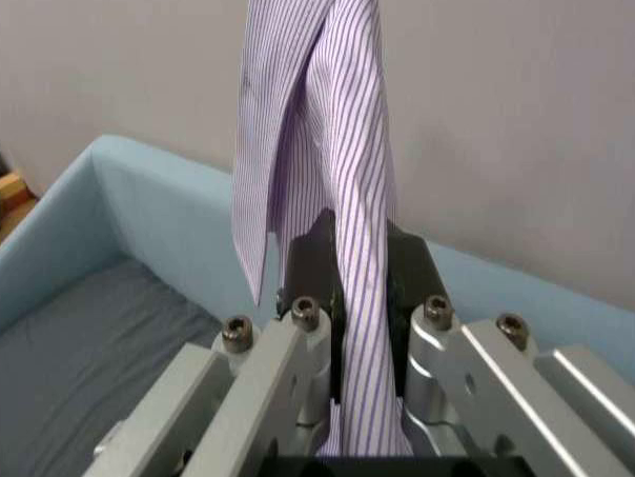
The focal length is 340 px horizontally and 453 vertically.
If I'm looking through this camera, how far away is the point at (535, 70)?
=> 481 mm
How far is the point at (545, 171) from where the picture was taken?
=> 526 mm
Determine the additional camera distance of the point at (89, 201) over the point at (74, 395).
=> 409 mm
What's the range from the camera to the point at (449, 74)?
=> 549 mm
Calculate the distance from the point at (535, 70) to the point at (545, 171).
=> 119 mm
How much further from the camera does the point at (455, 95) appear to be than the point at (365, 144)?
=> 433 mm
Between the point at (89, 201) and the point at (449, 74), what's the distance?
=> 1401 mm
